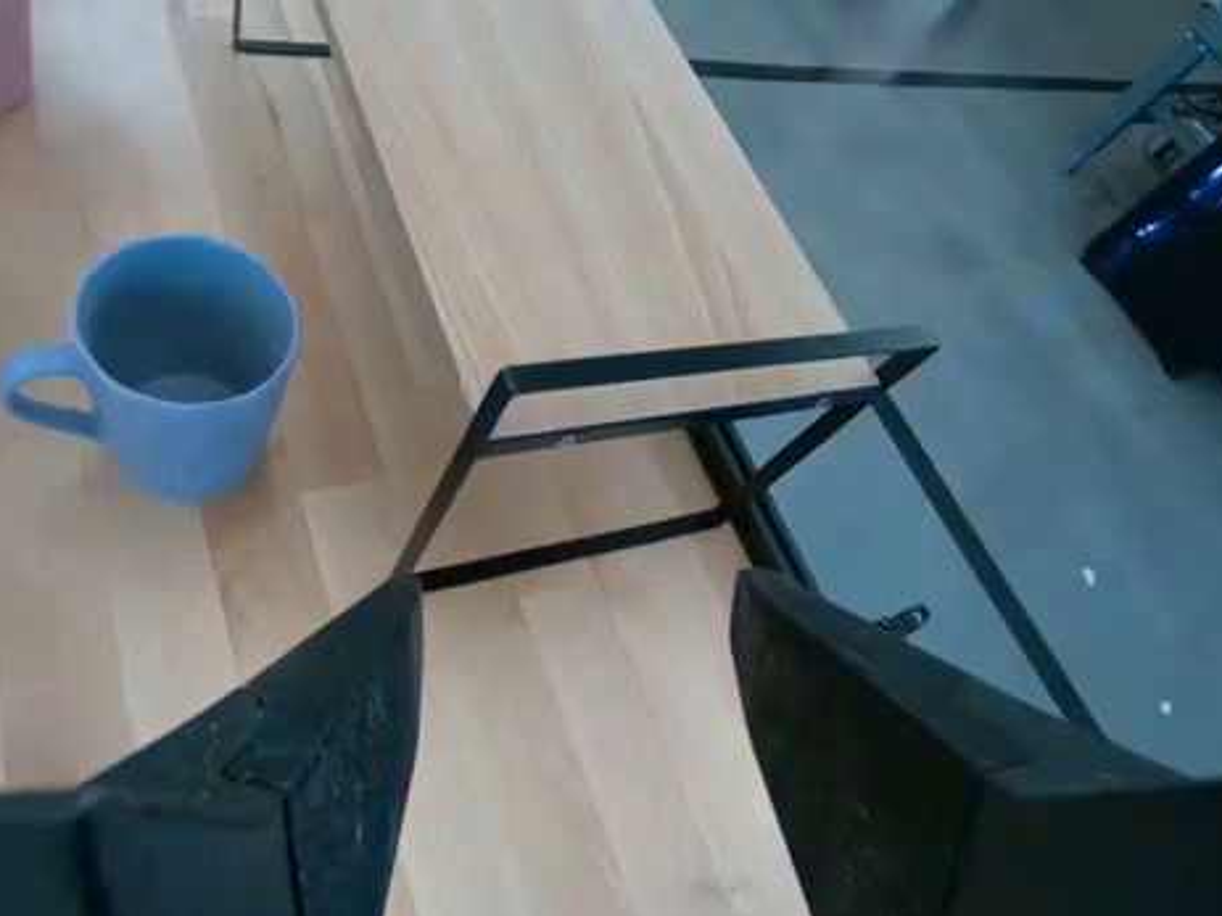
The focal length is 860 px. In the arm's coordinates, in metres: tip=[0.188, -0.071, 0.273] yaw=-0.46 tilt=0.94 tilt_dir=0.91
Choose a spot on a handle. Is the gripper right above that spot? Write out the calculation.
Handle: at (51, 360)
Spot straight below the gripper: (322, 884)
Offset right in the image: about -0.134 m
Offset up in the image: about 0.168 m
Image right, in the arm's axes = (cos(yaw), sin(yaw)) = (cos(-0.46), sin(-0.46)) = (0.896, -0.444)
Image up, in the arm's axes = (-sin(yaw), cos(yaw)) = (0.444, 0.896)
Move = offset right * image right + offset up * image up = -0.134 * (0.896, -0.444) + 0.168 * (0.444, 0.896) = (-0.045, 0.210) m
Goal = tip + move = (0.188, -0.071) + (-0.045, 0.210) = (0.143, 0.139) m
Distance to move = sqrt((-0.045)^2 + 0.210^2) = 0.215 m
Lined up (within 0.02 m)? 0.215 >= 0.02, so no
